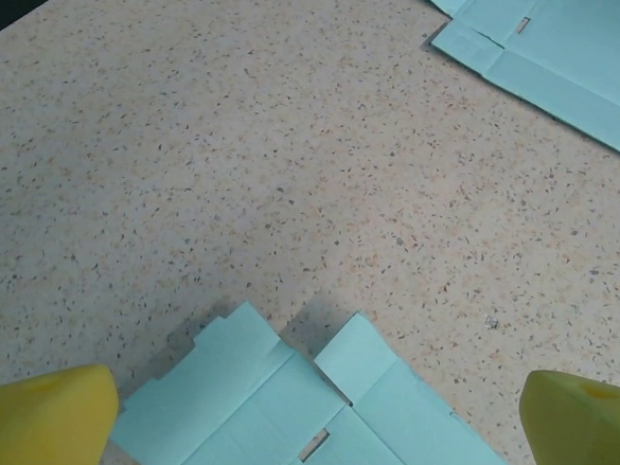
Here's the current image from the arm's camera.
<question>how far away is point (619, 445) from the camera in this shot
Answer in centimeters.</question>
<answer>~6.4 cm.</answer>
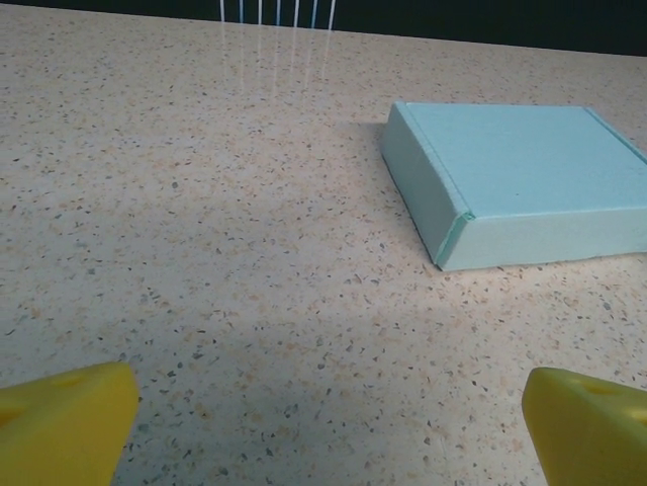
<question>how far away is point (442, 421) from the camera in this shot
Answer in centimeters.</question>
<answer>~16.4 cm.</answer>
